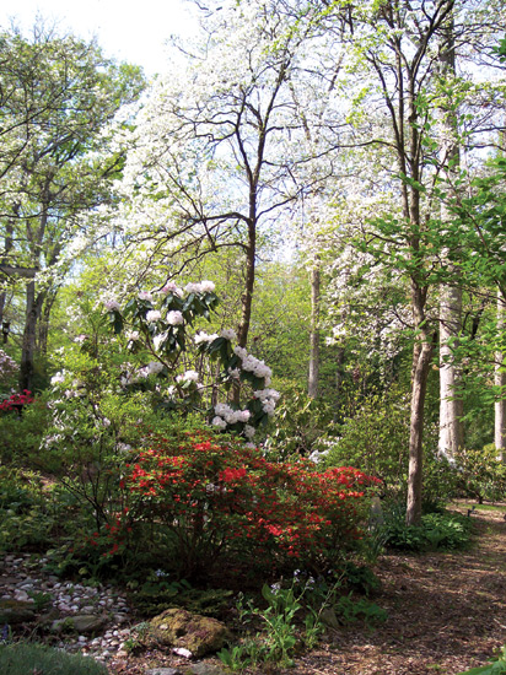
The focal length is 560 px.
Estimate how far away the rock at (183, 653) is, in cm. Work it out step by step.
Edges: (172, 648), (193, 656)
True size ≈ 11.1 cm
Apparent size = √((193 − 172)² + (656 − 648)²) = 22 px
Depth = focal length × true size ÷ apparent size = 560 × 11.1 ÷ 22 = 282.5 cm
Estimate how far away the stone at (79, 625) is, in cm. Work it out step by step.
Edges: (51, 624), (107, 624)
True size ≈ 29.6 cm
Apparent size = 107 − 51 = 56 px
Depth = focal length × true size ÷ apparent size = 560 × 29.6 ÷ 56 = 296.0 cm
